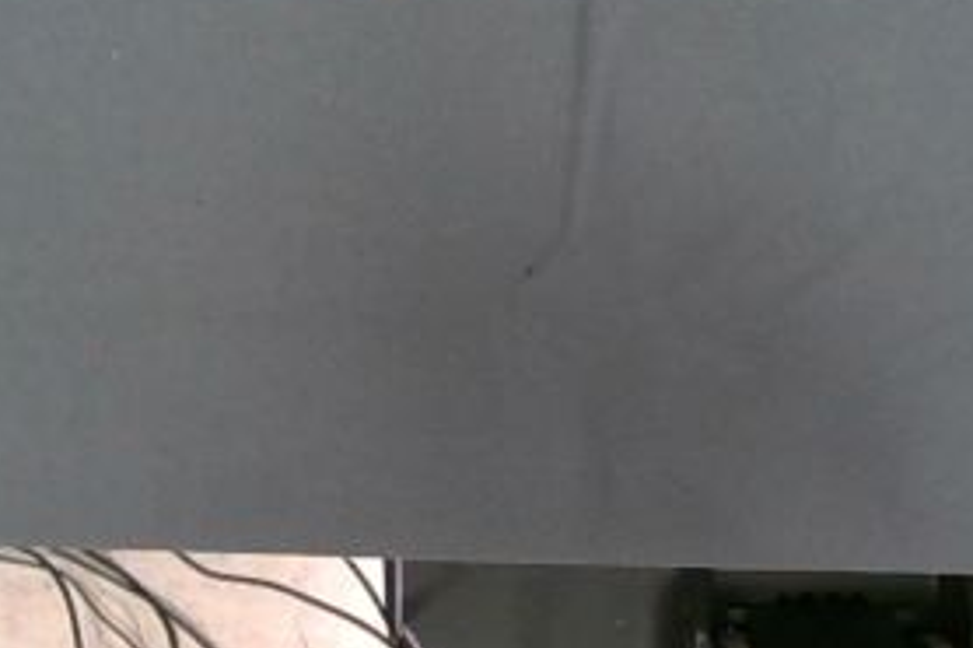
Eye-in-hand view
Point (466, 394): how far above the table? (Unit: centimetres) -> Relative to the table, the height of point (466, 394) is 0.0 cm.
